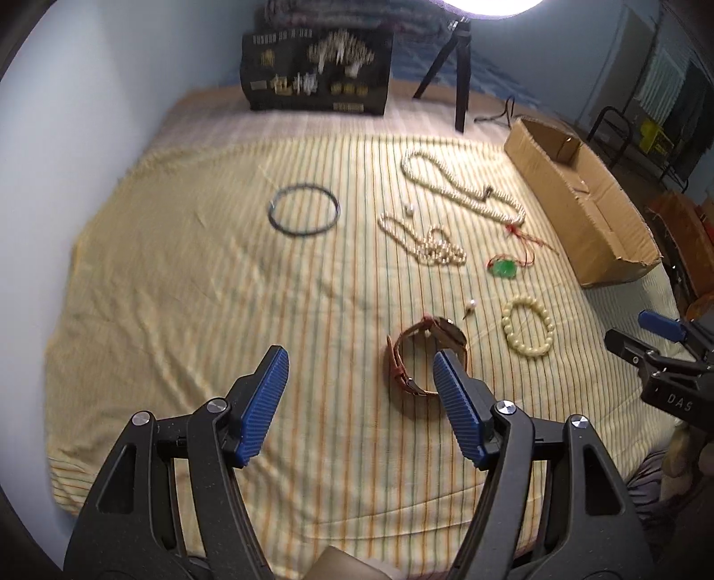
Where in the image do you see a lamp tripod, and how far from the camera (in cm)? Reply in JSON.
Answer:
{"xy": [462, 67], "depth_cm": 31.3}

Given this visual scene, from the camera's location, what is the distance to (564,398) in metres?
0.180

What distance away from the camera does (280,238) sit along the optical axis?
0.244m

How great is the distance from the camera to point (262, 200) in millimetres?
267

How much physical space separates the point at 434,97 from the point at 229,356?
558 millimetres

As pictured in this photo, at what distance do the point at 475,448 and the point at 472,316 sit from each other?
16.9cm

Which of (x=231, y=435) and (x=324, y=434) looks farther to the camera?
(x=324, y=434)

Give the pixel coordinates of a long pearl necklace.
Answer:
(464, 188)

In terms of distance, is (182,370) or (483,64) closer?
(182,370)

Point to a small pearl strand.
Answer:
(429, 246)

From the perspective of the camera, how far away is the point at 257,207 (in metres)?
0.262

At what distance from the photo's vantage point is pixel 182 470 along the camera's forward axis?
5.53 inches

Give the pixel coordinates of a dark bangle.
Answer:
[304,208]

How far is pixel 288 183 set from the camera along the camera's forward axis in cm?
28.3

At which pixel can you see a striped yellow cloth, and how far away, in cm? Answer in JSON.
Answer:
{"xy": [201, 312], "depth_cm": 20.4}

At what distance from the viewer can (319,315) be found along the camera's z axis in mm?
212

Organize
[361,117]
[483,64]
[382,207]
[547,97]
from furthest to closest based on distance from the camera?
[547,97] > [483,64] > [361,117] > [382,207]

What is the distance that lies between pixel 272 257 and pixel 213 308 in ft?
0.226

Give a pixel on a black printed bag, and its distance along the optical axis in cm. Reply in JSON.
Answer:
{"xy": [317, 74], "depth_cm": 32.4}

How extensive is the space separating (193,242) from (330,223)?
138 millimetres

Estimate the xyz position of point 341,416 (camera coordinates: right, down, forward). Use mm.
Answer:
(-11, 95, 177)

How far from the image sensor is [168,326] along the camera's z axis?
0.194 meters

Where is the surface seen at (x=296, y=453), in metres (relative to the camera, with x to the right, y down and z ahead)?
(-0.042, 0.119, 0.161)
